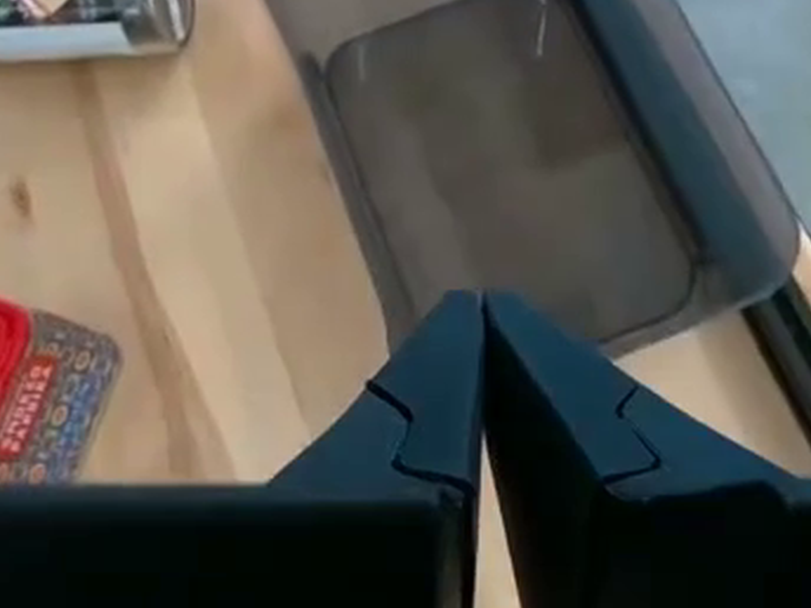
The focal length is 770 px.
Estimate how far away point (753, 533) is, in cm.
3.8
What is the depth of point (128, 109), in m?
0.368
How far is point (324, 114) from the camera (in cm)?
33.6
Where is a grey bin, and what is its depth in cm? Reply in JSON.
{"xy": [552, 170], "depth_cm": 34.3}
